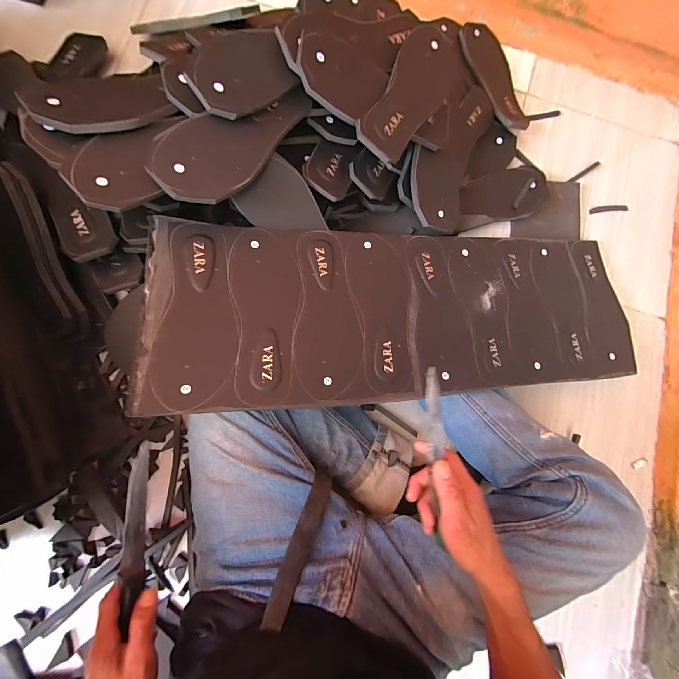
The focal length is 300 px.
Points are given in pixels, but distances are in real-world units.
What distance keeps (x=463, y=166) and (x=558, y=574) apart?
63.0 centimetres

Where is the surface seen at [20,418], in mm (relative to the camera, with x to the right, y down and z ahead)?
(-427, 106, 406)

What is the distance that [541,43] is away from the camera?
641 mm

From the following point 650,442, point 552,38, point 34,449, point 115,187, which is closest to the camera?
point 115,187

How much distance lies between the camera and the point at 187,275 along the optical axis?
400 millimetres

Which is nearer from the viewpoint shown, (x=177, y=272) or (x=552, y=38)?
(x=177, y=272)

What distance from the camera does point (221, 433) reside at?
1.270 ft

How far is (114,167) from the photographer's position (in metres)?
0.368

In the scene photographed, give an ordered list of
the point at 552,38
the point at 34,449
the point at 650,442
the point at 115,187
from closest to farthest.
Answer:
the point at 115,187, the point at 34,449, the point at 650,442, the point at 552,38

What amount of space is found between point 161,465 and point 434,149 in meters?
0.694

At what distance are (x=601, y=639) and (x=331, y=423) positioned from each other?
1.976 feet

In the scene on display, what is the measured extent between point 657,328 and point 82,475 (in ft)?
3.487

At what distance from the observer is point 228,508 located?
0.380m

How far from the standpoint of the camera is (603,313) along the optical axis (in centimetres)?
55.4

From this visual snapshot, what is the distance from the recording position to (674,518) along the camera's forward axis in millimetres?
519

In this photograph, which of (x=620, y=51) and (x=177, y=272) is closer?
(x=177, y=272)

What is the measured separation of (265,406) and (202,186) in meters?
0.290

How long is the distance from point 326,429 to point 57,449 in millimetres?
379

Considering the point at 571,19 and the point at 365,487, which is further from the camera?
the point at 571,19

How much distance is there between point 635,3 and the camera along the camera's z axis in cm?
57.9

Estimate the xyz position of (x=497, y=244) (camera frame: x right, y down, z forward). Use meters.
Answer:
(0.280, -0.168, 0.536)

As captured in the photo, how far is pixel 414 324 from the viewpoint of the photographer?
0.462 meters

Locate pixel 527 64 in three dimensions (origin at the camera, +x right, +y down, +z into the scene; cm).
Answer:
(40.3, -59.1, 65.1)
